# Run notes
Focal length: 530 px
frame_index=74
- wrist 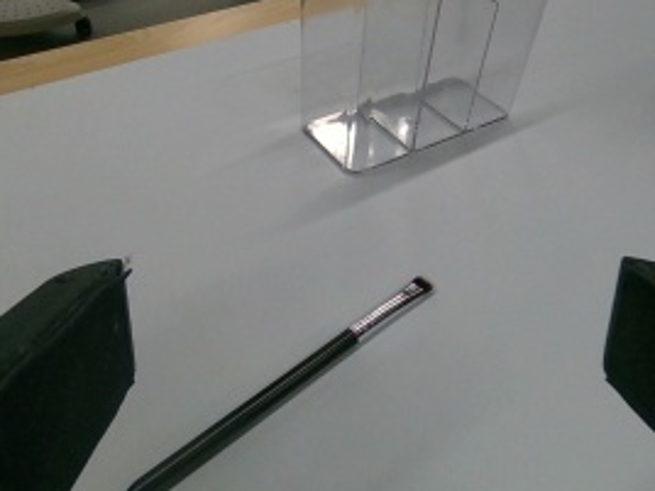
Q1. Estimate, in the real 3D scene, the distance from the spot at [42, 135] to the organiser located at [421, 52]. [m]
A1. Approximately 0.227 metres.

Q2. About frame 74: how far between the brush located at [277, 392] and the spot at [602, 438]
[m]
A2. Approximately 0.121 metres.

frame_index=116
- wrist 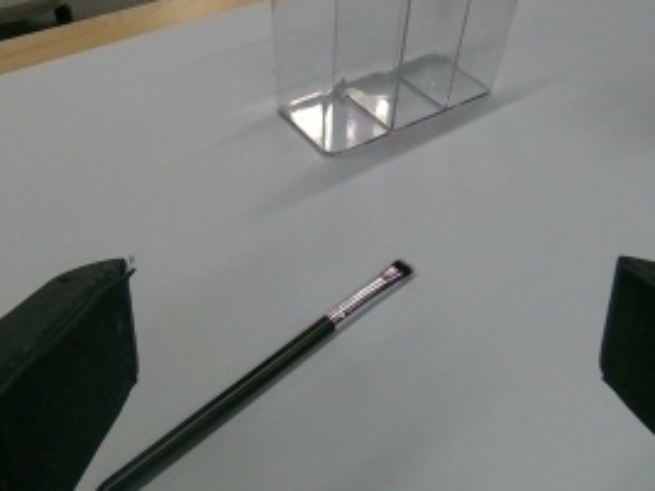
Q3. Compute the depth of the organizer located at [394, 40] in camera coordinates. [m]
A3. Approximately 0.258 metres.

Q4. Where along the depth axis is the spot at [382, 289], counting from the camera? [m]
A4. Approximately 0.228 metres.

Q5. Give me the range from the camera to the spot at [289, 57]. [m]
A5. Approximately 0.277 metres.

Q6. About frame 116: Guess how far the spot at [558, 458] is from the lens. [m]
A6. Approximately 0.181 metres.

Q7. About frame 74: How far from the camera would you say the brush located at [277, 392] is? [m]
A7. Approximately 0.201 metres.

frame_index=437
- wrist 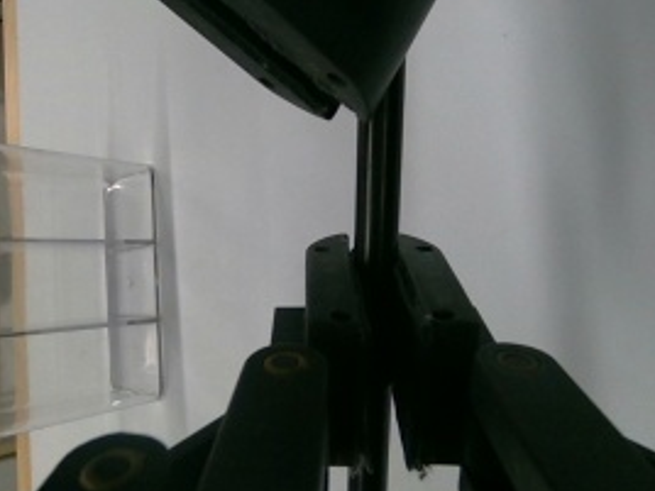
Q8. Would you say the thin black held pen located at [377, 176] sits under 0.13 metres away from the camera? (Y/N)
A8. Y.

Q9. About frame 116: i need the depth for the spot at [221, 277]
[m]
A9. Approximately 0.231 metres.

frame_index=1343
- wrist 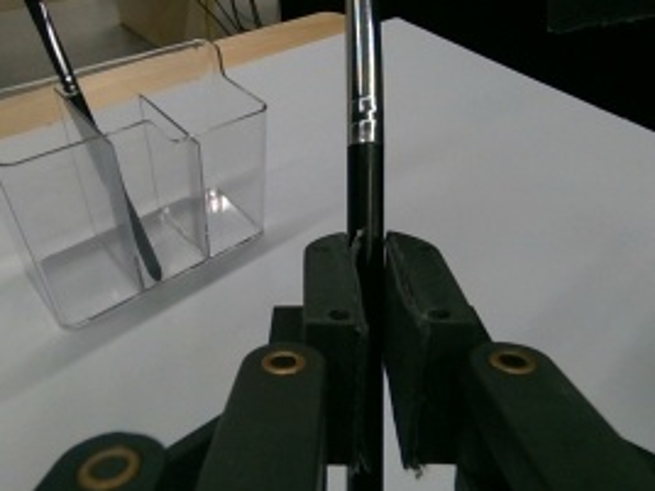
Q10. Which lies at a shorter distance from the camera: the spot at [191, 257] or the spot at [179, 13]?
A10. The spot at [191, 257].

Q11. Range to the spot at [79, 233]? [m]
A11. Approximately 0.233 metres.

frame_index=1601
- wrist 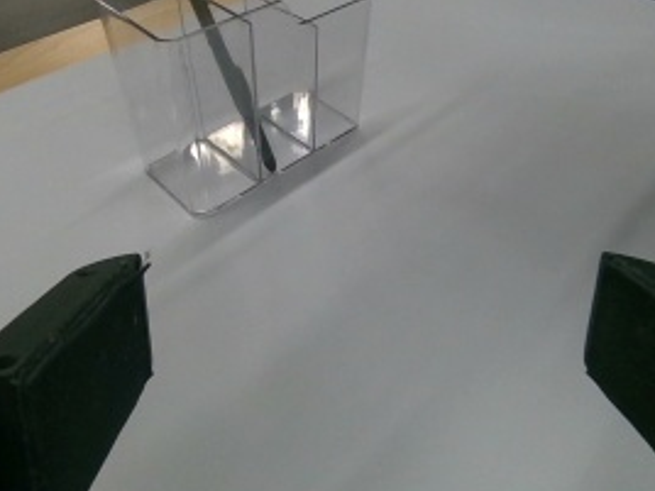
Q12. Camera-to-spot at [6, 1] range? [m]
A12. Approximately 1.779 metres.

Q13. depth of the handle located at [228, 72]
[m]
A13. Approximately 0.238 metres.

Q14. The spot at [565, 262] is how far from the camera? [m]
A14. Approximately 0.273 metres.

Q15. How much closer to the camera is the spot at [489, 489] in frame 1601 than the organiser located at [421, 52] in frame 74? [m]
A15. 0.067 metres.

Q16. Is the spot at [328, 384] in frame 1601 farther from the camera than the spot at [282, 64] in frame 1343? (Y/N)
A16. N.

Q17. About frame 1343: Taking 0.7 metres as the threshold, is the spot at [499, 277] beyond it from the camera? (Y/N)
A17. N.

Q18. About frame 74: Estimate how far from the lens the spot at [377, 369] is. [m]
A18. Approximately 0.213 metres.

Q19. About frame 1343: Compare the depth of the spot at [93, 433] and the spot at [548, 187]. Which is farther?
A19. The spot at [548, 187].

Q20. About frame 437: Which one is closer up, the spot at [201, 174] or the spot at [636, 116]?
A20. The spot at [636, 116].

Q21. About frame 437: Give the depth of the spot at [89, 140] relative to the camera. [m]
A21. Approximately 0.339 metres.

